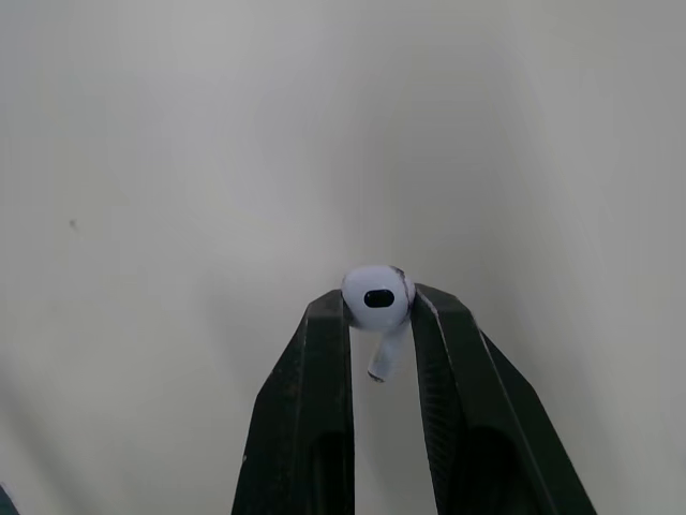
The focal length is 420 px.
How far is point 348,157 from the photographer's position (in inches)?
4.16

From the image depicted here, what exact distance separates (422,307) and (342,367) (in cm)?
2.7

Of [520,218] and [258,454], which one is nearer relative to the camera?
[258,454]

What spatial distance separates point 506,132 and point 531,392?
0.223 feet

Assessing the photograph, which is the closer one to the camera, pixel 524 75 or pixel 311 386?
pixel 311 386

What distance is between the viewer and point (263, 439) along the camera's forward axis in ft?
0.20

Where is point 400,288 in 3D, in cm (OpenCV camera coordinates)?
(1.3, 0.7, 9.5)

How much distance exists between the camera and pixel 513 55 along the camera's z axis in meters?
0.10

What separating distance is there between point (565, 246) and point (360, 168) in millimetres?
59

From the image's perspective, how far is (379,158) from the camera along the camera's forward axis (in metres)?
0.11

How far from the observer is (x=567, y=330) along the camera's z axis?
4.53 inches

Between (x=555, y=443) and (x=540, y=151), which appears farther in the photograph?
(x=540, y=151)

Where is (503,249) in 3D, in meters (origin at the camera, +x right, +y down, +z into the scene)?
(0.042, -0.002, 0.110)

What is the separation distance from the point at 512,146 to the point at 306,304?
67 millimetres

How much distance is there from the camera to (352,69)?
10.3 cm

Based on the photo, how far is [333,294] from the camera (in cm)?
9.4

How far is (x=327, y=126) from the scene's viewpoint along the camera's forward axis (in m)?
0.10

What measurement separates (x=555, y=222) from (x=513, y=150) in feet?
0.07

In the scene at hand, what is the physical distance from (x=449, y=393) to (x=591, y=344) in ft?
0.23

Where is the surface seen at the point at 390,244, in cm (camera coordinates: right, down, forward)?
(1.2, -0.4, 10.7)

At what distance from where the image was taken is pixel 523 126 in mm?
107
